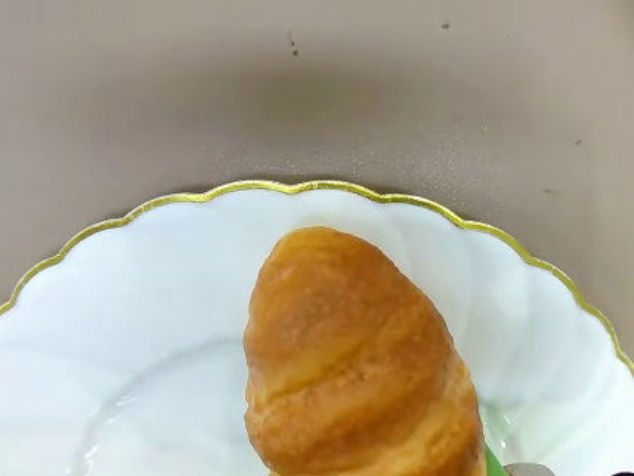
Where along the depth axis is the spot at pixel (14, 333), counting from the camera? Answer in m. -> About 0.120 m
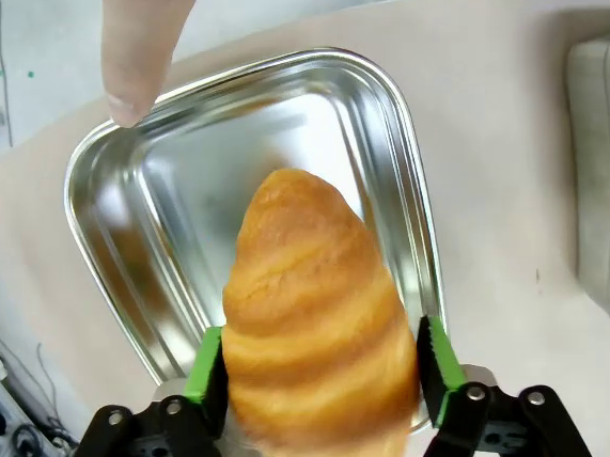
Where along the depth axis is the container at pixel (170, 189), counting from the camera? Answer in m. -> About 0.179 m
